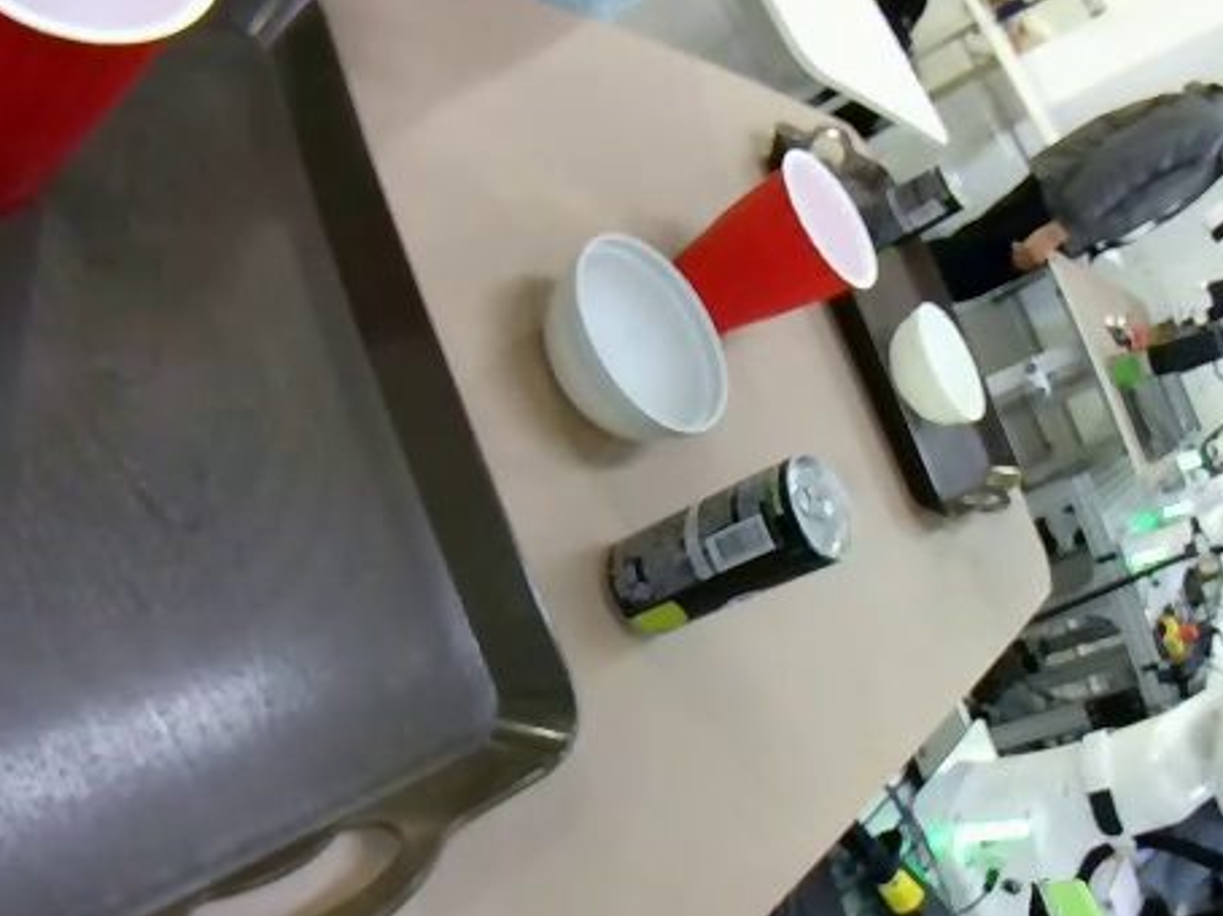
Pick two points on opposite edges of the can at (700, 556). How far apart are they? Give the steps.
Physical span ≈ 12.5 cm
Endpoints: (610, 594), (847, 497)
Span in the image = √((847 - 610)² + (594 - 497)²) = 256 px
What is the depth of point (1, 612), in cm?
24.4
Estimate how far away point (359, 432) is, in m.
0.39
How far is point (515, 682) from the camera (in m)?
0.41
